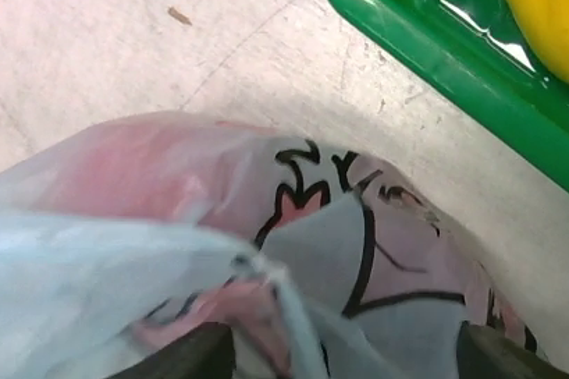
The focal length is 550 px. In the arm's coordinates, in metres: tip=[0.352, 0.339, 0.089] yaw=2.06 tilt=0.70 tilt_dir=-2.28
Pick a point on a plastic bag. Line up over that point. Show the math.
Plastic bag: at (337, 254)
Where the gripper would land: (354, 305)
Gap right in the picture ≈ -0.007 m
Gap up in the picture ≈ 0.014 m
Picture right, in the arm's axes = (cos(yaw), sin(yaw)) = (cos(2.06), sin(2.06)) = (-0.470, 0.883)
Picture up, in the arm's axes = (-sin(yaw), cos(yaw)) = (-0.883, -0.470)
Move = gap right * picture right + gap up * picture up = -0.007 * (-0.470, 0.883) + 0.014 * (-0.883, -0.470) = (-0.009, -0.013) m
Target = tip + move = (0.352, 0.339) + (-0.009, -0.013) = (0.343, 0.326) m
Length of the move = sqrt((-0.009)^2 + (-0.013)^2) = 0.016 m
Lined up to begin with (within 0.02 m)? 0.016 < 0.02, so yes
